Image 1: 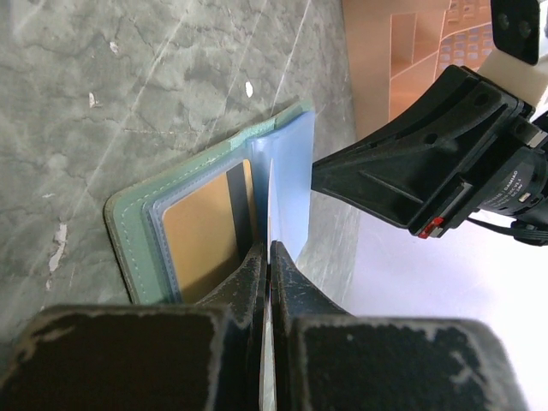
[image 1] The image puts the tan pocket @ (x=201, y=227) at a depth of 114 mm.
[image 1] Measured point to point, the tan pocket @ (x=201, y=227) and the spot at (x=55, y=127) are 54 mm apart.
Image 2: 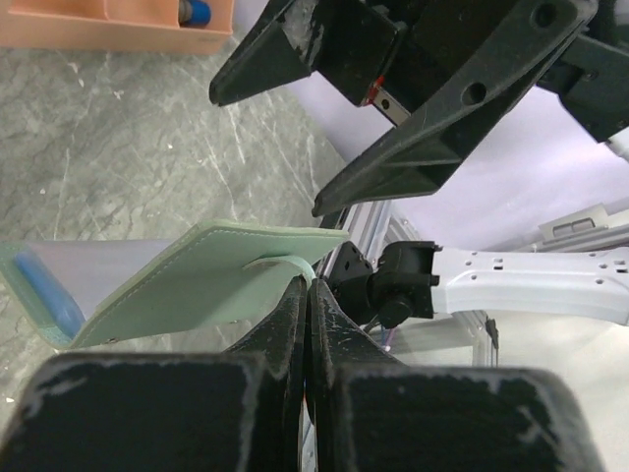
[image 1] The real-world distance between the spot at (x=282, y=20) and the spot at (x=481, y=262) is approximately 556 mm.
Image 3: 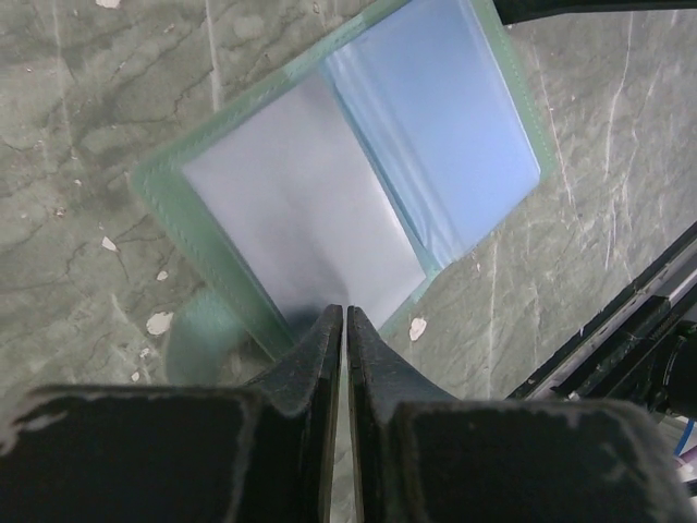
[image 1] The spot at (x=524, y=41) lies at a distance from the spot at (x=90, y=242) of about 246 mm.
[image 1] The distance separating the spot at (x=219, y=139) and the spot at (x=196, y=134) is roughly 16 mm.
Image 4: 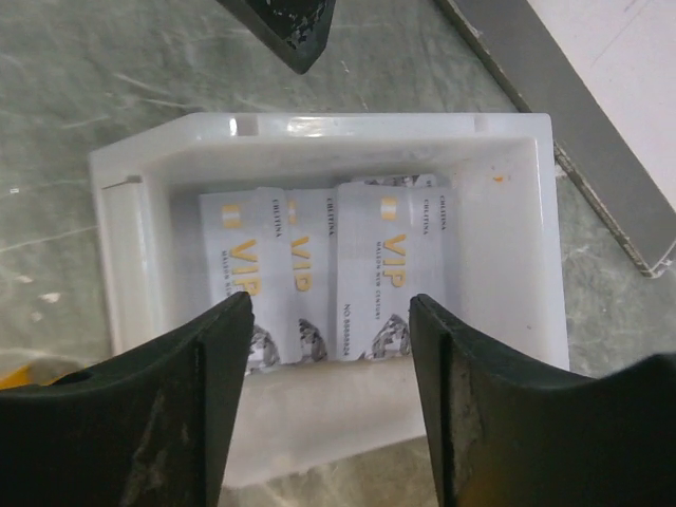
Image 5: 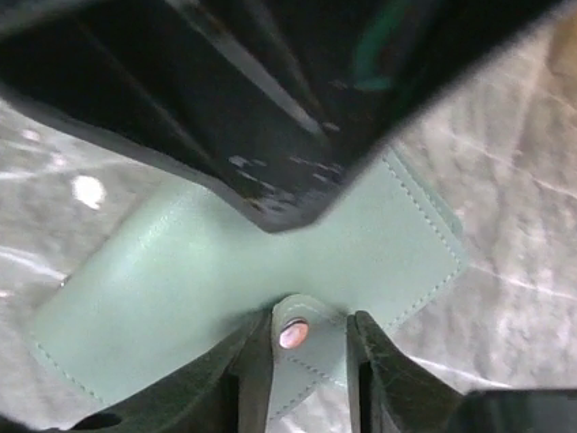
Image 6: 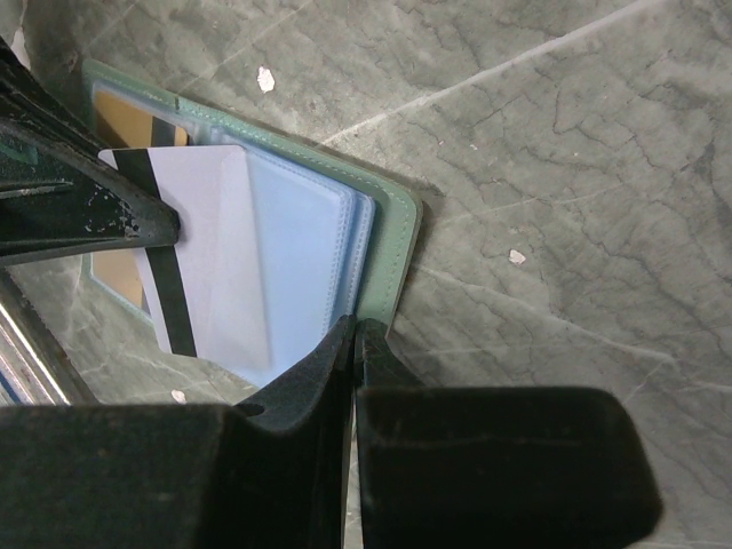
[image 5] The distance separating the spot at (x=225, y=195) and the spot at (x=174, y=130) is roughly 21 mm.
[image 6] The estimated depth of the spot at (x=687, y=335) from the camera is 111 mm.
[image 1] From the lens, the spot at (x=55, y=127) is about 71 mm away.
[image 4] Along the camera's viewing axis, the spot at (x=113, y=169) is 154 mm out.
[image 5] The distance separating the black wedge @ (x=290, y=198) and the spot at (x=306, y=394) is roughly 90 mm.
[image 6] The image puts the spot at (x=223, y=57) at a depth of 152 mm.
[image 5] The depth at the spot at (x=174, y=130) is 83 mm.
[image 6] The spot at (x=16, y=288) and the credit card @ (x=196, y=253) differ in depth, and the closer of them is the credit card @ (x=196, y=253).
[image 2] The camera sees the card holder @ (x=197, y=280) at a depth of 144 mm.
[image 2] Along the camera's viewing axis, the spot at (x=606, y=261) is 356 mm out.
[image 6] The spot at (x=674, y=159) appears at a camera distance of 102 mm.
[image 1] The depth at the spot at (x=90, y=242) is 83 mm.
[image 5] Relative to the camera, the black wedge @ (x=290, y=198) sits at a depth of 105 mm.
